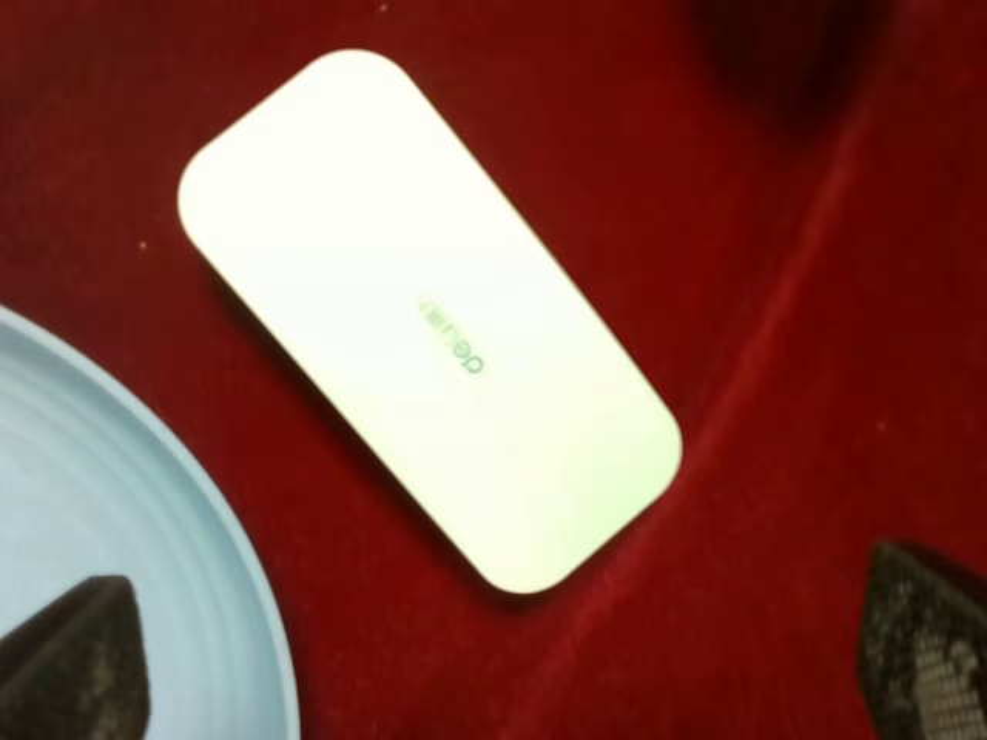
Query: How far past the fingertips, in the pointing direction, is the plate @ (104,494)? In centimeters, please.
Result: Something like 9.5 cm.
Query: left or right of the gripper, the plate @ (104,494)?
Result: Should be left.
